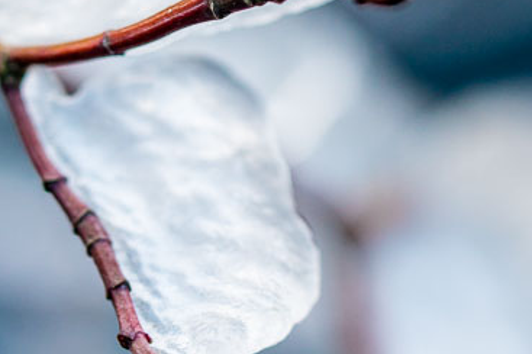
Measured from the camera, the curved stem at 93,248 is 15 cm away.
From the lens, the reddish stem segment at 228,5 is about 14 cm away.
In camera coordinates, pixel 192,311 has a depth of 15 cm.
